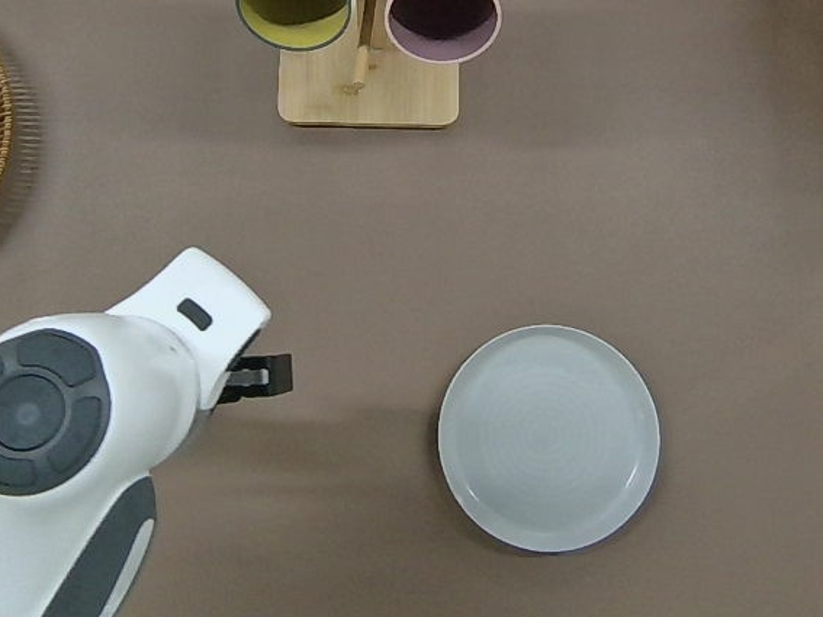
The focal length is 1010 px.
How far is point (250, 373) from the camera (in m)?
0.667
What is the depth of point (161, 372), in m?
0.491
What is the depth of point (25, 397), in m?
0.424
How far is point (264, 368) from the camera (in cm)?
66.5
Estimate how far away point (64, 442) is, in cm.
42.0
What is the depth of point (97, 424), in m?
0.426
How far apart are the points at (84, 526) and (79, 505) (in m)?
0.021
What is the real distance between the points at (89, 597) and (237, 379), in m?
0.222
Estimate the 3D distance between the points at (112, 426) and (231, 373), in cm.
23.5
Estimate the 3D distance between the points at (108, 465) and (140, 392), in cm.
3.5
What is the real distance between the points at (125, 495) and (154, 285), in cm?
13.9
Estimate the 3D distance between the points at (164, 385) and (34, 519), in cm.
8.8
